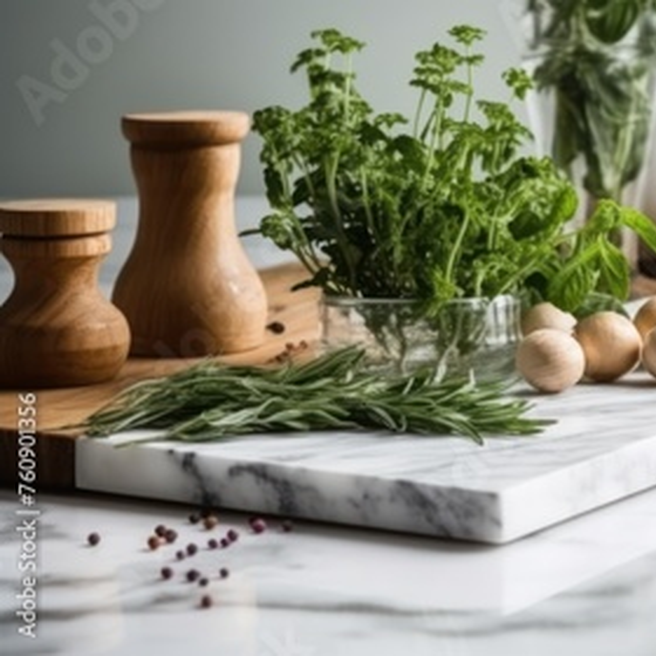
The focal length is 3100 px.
### Would the wooden pepper grinder near (188, 240) be farther from the viewpoint than the point at (31, 50)?
no

### Please report the distance between the lens and the rosemary sprig near (312, 404). Answer in meters. Tell me briefly.
Somewhere near 1.29 meters.

### What depth would a depth sensor at the camera report for the point at (598, 369) (meters)? Tell me briefly.
Depth: 1.38 meters.

### Give the 3D distance separating the rosemary sprig near (312, 404) and the wooden pepper grinder near (188, 240). Answer in meters. Tell me briefly.
Roughly 0.19 meters.

### How far away does the point at (24, 392) sit from the point where this was shot (meters)? Answer in a sentence.
It's roughly 1.36 meters from the lens.

